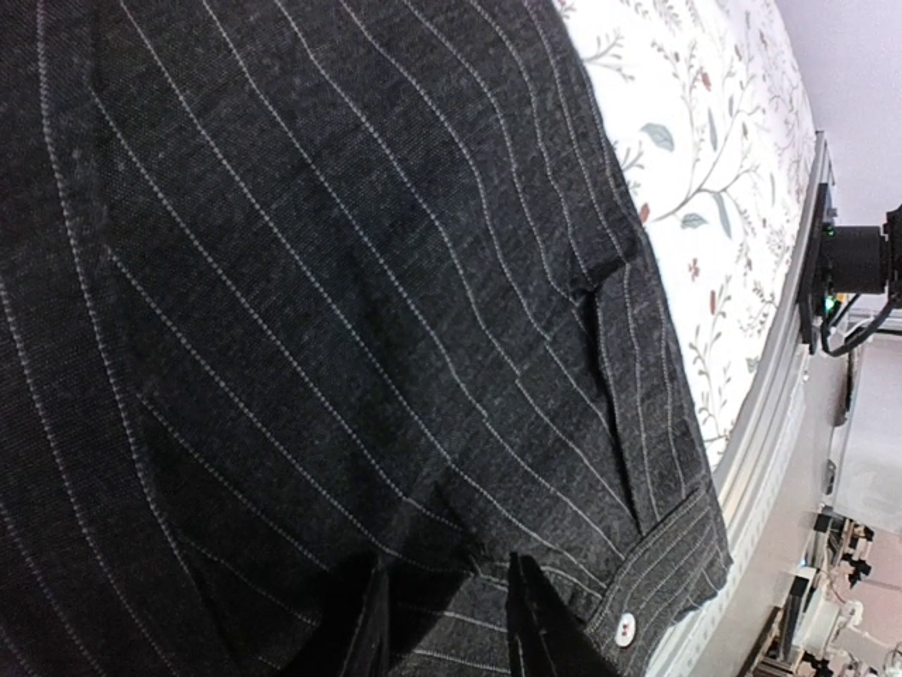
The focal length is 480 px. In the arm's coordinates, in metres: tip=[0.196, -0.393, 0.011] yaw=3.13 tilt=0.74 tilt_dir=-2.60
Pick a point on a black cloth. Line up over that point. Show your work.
Black cloth: at (336, 318)
Spot straight below the gripper: (429, 562)
Offset right in the image ≈ -0.019 m
Offset up in the image ≈ 0.055 m
Image right, in the arm's axes = (cos(yaw), sin(yaw)) = (cos(3.13), sin(3.13)) = (-1.000, 0.012)
Image up, in the arm's axes = (-sin(yaw), cos(yaw)) = (-0.012, -1.000)
Move = offset right × image right + offset up × image up = -0.019 × (-1.000, 0.012) + 0.055 × (-0.012, -1.000) = (0.018, -0.055) m
New position = tip + move = (0.196, -0.393) + (0.018, -0.055) = (0.214, -0.448) m
Distance to move = √(0.018² + (-0.055)²) = 0.058 m
Lined up to begin with (within 0.02 m)? 0.058 ≥ 0.02, so no
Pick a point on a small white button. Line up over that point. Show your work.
Small white button: at (625, 638)
Spot straight below the gripper: (429, 562)
Offset right in the image ≈ 0.097 m
Offset up in the image ≈ -0.082 m
Image right, in the arm's axes = (cos(yaw), sin(yaw)) = (cos(3.13), sin(3.13)) = (-1.000, 0.012)
Image up, in the arm's axes = (-sin(yaw), cos(yaw)) = (-0.012, -1.000)
Move = offset right × image right + offset up × image up = 0.097 × (-1.000, 0.012) + (-0.082) × (-0.012, -1.000) = (-0.096, 0.083) m
New position = tip + move = (0.196, -0.393) + (-0.096, 0.083) = (0.100, -0.310) m
Distance to move = √((-0.096)² + 0.083²) = 0.127 m
Lined up to begin with (within 0.02 m)? 0.127 ≥ 0.02, so no
